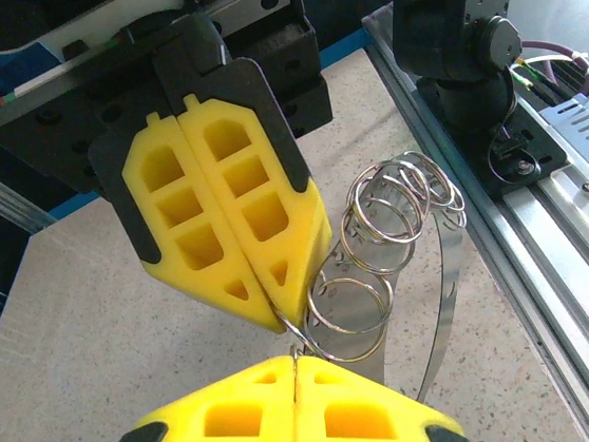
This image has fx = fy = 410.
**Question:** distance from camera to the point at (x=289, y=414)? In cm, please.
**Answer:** Measured from the camera, the point at (x=289, y=414) is 6.6 centimetres away.

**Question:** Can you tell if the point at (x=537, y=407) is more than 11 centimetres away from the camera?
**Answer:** yes

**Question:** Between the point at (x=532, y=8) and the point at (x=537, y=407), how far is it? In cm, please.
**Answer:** Measured in 3D, the distance from the point at (x=537, y=407) to the point at (x=532, y=8) is 45.1 centimetres.

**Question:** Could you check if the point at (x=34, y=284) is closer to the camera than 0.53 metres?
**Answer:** no

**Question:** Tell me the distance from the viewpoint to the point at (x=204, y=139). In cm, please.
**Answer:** Looking through the camera, the point at (x=204, y=139) is about 10.8 centimetres away.

